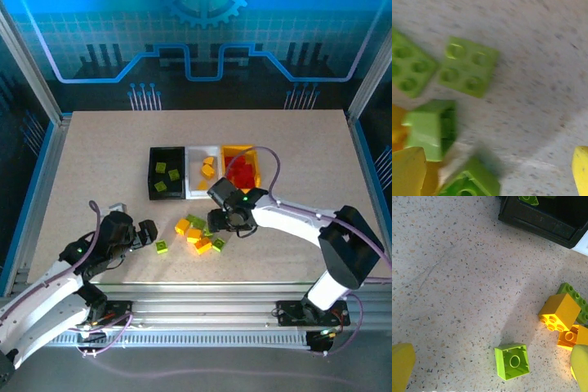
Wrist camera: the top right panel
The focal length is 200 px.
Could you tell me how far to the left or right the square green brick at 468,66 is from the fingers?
left by 1.8 centimeters

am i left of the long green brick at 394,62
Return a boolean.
false

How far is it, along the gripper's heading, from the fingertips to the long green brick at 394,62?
6.3 centimeters

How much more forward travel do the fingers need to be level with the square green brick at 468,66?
4.7 centimeters

